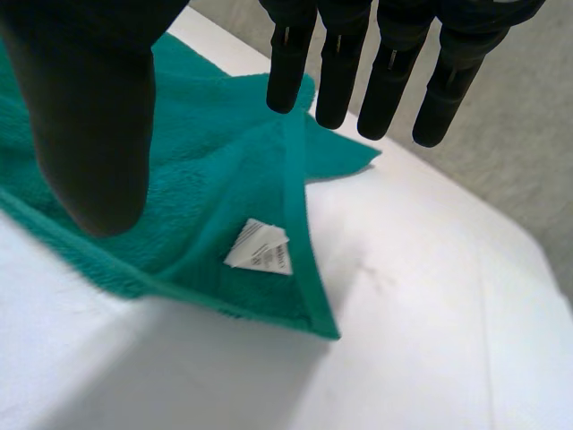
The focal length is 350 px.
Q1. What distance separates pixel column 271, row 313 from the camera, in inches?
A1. 8.1 in

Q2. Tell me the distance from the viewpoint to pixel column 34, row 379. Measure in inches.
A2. 5.2 in

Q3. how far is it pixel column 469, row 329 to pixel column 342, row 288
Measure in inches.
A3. 4.7 in

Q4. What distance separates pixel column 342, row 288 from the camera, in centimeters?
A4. 25.0 cm

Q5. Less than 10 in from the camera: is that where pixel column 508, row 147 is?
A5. nope

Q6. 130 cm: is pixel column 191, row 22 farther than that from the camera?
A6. nope

